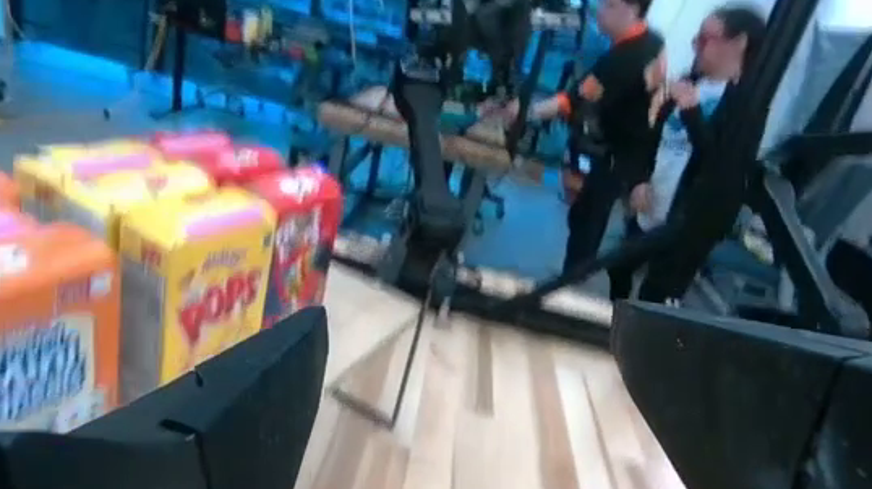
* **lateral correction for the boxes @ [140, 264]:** Left.
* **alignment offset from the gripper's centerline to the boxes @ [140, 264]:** Left: 5.9 in / down: 1.9 in.
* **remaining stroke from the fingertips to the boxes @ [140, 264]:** 5.7 in.
